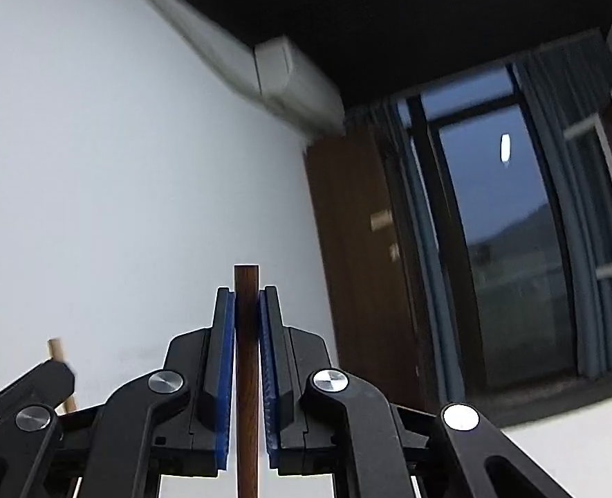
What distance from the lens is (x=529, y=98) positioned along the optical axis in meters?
2.719

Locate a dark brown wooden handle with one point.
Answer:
(247,485)

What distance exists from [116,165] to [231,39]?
3.726 ft

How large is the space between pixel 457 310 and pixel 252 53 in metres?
2.239

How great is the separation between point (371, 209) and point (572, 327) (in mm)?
1883

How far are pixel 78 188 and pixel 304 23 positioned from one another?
192.8cm

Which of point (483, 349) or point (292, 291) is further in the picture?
point (483, 349)

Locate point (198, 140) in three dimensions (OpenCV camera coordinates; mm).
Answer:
(-402, -403, 1517)

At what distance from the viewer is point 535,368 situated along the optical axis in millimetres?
2744

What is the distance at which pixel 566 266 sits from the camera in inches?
104.79

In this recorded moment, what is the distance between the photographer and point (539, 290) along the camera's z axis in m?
2.784

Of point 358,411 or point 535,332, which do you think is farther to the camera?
point 535,332

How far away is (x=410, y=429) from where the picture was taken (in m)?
0.083

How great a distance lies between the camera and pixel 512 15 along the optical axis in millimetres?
2359

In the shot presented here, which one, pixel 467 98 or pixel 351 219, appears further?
pixel 467 98

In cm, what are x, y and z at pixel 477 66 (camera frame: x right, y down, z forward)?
(140.0, -136.7, 292.8)

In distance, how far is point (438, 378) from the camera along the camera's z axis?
2807 mm

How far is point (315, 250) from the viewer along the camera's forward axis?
2285 millimetres
